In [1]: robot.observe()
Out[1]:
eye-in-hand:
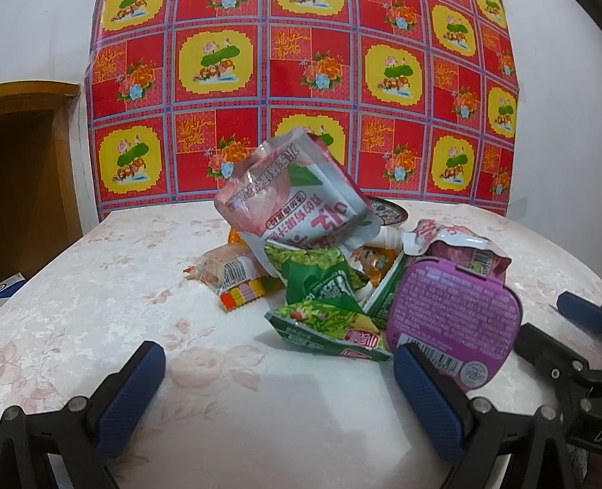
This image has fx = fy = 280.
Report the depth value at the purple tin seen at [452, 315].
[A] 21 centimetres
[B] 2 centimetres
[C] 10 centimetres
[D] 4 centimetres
C
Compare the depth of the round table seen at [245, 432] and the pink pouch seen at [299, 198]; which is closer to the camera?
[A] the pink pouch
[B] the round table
B
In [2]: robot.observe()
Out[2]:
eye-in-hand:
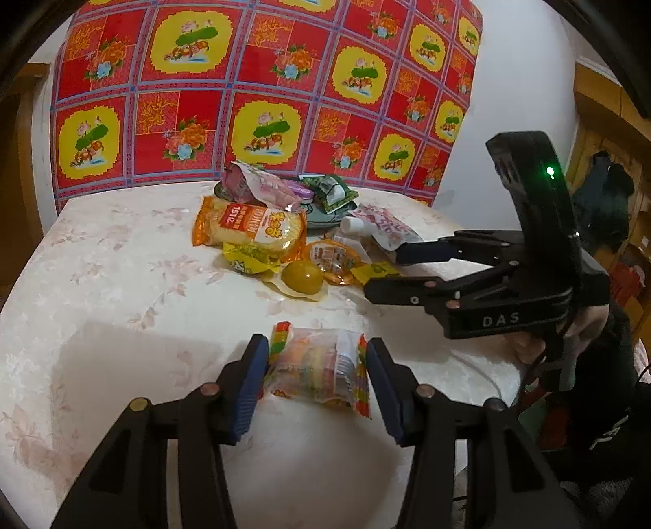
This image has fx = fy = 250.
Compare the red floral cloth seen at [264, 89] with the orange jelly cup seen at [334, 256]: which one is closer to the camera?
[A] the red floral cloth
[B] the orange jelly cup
B
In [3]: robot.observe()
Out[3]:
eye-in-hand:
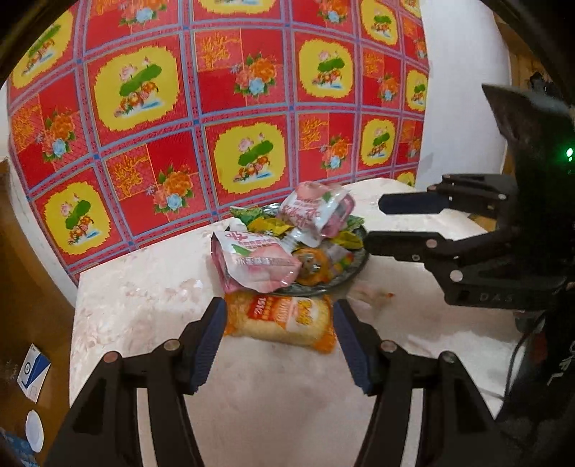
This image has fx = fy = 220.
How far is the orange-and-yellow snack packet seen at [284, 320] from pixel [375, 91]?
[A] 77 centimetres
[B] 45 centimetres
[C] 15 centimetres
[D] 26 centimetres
B
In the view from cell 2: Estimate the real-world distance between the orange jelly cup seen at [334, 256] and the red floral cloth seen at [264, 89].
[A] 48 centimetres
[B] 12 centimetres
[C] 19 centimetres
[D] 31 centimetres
D
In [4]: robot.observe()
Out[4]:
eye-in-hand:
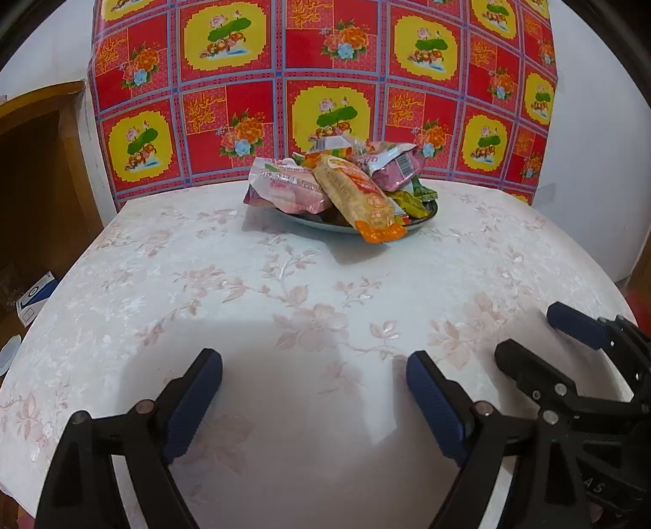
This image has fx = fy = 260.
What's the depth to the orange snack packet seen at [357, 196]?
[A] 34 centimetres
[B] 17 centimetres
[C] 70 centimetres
B
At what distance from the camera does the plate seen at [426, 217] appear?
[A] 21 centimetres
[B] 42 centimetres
A
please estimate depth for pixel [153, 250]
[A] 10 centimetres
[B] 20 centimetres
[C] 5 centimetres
B
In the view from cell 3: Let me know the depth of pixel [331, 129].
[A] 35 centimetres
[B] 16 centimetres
A
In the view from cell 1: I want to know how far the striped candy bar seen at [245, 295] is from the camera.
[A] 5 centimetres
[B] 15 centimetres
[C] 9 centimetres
B
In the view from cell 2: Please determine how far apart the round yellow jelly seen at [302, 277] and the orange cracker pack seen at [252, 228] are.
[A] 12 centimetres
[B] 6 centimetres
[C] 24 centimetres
B
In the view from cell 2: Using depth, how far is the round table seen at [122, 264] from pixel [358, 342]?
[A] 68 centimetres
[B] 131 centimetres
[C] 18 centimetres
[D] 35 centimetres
C
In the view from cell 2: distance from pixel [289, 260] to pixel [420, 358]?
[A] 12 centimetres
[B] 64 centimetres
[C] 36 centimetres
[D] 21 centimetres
A
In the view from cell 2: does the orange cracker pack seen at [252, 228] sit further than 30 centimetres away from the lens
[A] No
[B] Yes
A
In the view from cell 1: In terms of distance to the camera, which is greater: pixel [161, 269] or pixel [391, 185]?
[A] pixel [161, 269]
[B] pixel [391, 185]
B
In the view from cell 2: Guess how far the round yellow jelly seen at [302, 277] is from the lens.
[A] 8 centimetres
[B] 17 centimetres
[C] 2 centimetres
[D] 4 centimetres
B
